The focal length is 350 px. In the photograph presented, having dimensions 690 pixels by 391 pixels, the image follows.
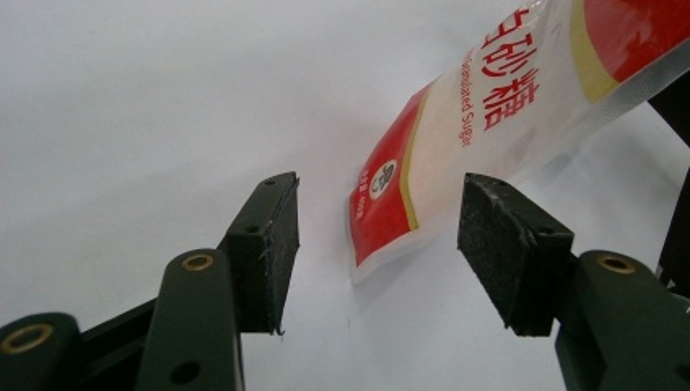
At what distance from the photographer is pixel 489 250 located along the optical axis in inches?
3.44

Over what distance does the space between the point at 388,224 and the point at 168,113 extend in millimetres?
128

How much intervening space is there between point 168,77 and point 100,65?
0.032 metres

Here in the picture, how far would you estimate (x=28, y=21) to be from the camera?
0.571ft

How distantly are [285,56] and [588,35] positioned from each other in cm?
18.6

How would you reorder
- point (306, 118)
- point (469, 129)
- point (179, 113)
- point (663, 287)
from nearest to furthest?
point (663, 287)
point (469, 129)
point (179, 113)
point (306, 118)

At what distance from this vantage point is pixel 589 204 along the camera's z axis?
323 millimetres

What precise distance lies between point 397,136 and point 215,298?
0.133 m

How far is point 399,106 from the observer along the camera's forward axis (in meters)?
0.268

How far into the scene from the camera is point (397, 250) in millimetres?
148

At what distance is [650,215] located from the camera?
1.187 ft

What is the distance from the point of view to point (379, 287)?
0.627 ft

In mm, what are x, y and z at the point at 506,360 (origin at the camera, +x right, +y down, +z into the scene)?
(96, 98, 206)

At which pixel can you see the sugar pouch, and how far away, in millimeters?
[479,132], 130 millimeters

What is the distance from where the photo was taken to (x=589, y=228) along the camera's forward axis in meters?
0.306

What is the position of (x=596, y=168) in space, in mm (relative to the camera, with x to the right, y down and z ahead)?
(259, -27, 358)

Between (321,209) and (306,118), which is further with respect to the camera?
(306,118)

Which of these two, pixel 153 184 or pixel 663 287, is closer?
pixel 663 287
